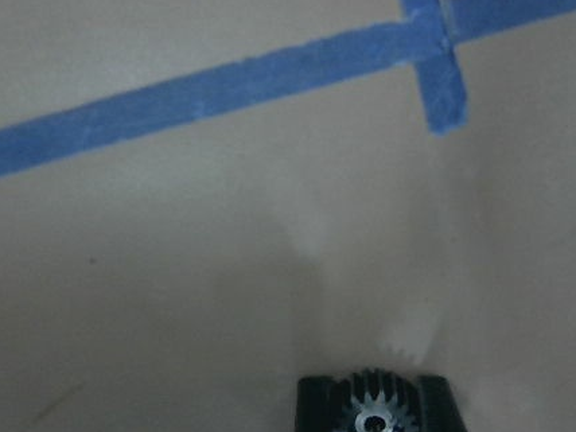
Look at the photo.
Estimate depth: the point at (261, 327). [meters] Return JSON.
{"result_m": 0.151}
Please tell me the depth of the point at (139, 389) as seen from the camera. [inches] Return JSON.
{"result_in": 6.2}
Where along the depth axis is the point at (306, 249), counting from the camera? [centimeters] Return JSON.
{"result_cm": 14.5}
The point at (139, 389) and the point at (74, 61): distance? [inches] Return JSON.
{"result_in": 3.1}
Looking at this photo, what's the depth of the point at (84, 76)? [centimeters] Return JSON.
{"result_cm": 13.6}
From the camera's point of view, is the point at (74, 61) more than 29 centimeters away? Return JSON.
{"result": false}
